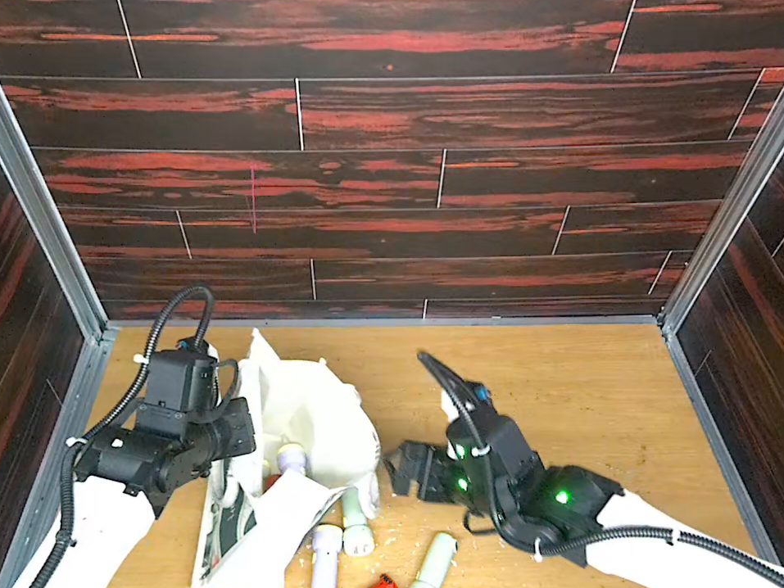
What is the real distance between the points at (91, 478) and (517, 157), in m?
0.788
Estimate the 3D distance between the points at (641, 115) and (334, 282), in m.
0.580
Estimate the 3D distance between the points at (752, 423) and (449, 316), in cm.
57.2
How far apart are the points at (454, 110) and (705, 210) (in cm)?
50.3
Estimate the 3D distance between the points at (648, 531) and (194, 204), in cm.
85.1
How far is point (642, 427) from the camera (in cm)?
106.2
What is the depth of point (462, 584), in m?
0.887
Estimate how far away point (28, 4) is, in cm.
79.1
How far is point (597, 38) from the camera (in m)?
0.817
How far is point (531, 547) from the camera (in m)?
0.563
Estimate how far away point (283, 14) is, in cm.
79.4
